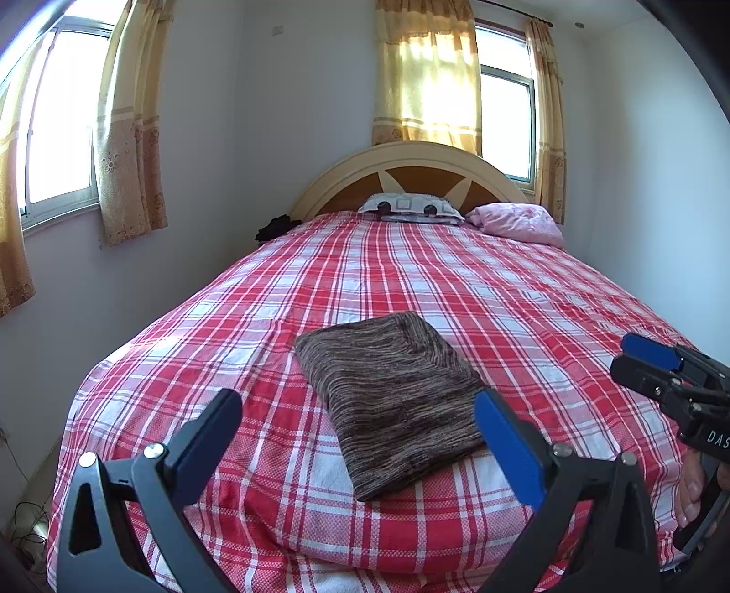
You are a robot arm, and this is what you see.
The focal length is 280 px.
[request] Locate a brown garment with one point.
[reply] (393, 392)
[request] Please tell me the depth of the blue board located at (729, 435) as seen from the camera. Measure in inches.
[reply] No blue board in view.
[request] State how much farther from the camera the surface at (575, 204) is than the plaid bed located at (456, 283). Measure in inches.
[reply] About 39.5 inches.
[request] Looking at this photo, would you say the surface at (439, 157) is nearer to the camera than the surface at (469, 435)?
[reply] Nope.
